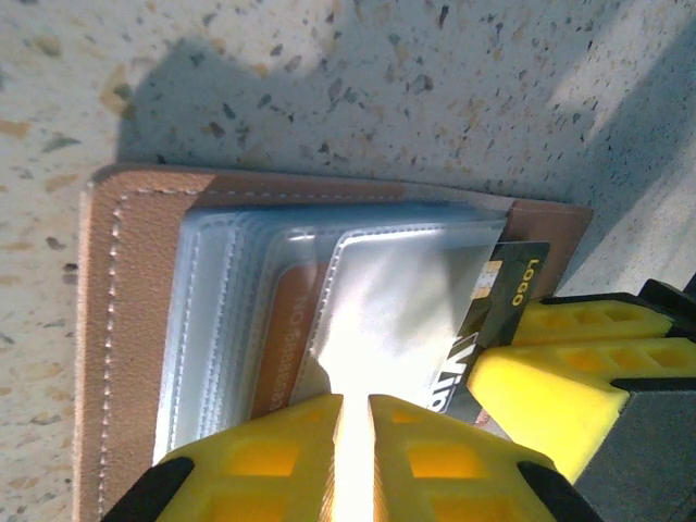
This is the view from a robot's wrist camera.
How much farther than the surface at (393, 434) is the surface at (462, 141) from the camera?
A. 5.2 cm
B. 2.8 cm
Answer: B.
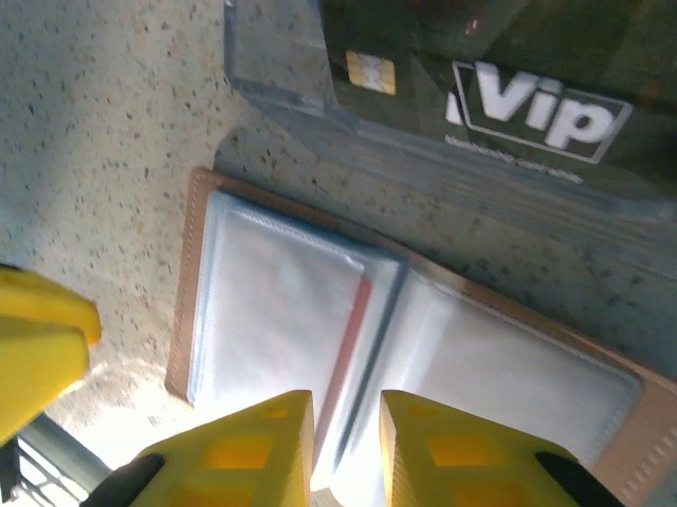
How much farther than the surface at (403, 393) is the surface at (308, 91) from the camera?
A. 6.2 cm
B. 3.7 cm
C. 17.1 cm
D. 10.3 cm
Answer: B.
